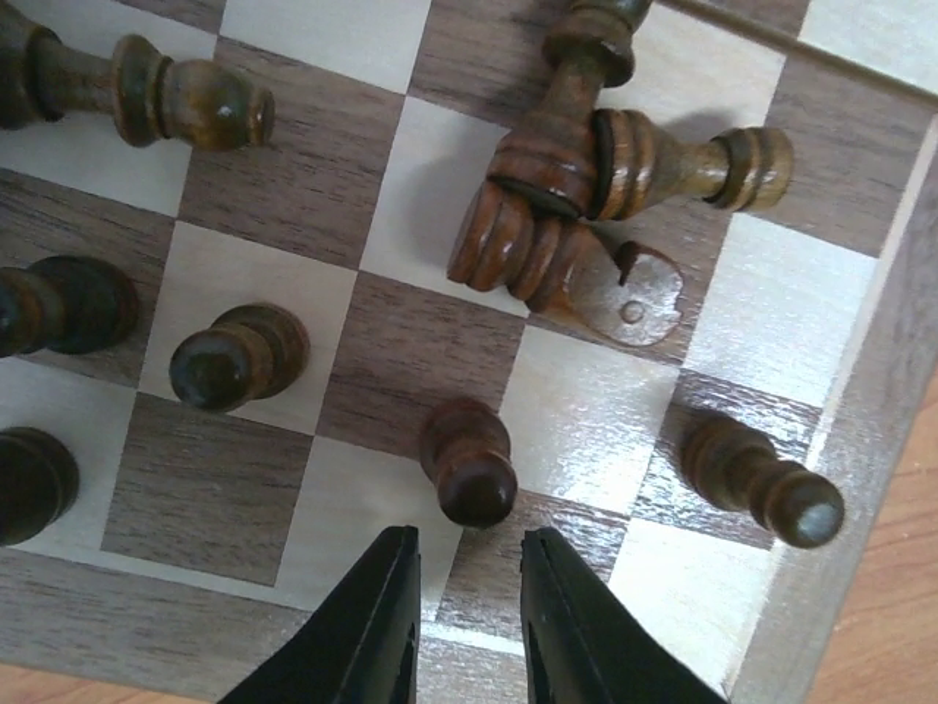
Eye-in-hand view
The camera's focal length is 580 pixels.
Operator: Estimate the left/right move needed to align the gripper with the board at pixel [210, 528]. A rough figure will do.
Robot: Best guess: 5 centimetres to the left.
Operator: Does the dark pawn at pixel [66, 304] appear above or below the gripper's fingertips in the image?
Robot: The dark pawn at pixel [66, 304] appears above the gripper's fingertips in the image.
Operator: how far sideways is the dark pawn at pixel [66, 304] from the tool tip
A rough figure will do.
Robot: 6 centimetres to the left, approximately.
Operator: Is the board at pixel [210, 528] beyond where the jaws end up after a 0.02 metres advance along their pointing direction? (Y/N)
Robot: N
